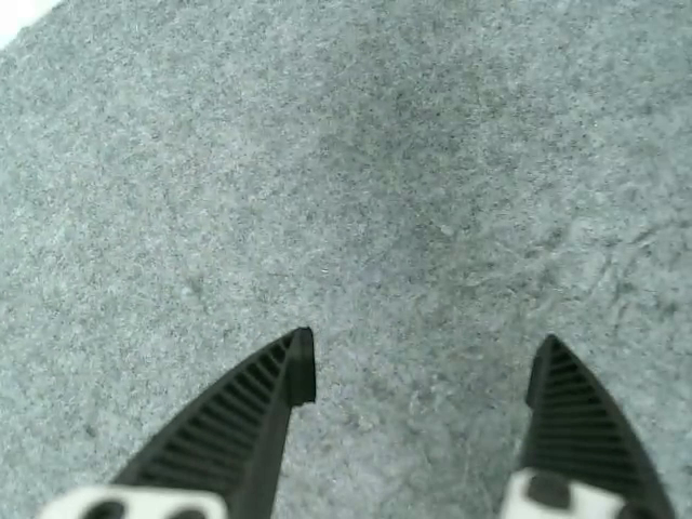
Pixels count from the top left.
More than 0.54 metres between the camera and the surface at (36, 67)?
no

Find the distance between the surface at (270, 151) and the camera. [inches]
The surface at (270, 151) sits about 10.7 inches away.

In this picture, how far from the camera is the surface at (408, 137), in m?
Looks like 0.263 metres.

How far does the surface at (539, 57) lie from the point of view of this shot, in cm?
Estimated at 25.6 centimetres.

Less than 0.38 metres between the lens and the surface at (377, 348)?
yes

